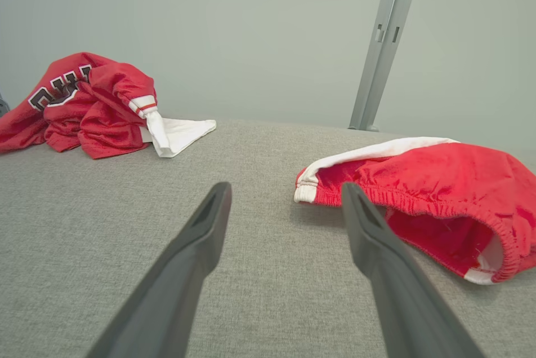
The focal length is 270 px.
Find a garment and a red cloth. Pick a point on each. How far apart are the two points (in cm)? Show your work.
Garment: pixel (474, 211), depth ≈ 19.3 cm
Red cloth: pixel (74, 113), depth ≈ 30.8 cm
Offset across the image ≈ 38.6 cm
Depth offset = 30.8 - 19.3 = 11.5 cm
Distance = sqrt(offset across the image^2 + depth offset^2) = sqrt(38.6^2 + 11.5^2) = 40.3 cm
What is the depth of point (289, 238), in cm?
23.1
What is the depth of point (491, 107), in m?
0.760
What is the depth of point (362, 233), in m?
0.081
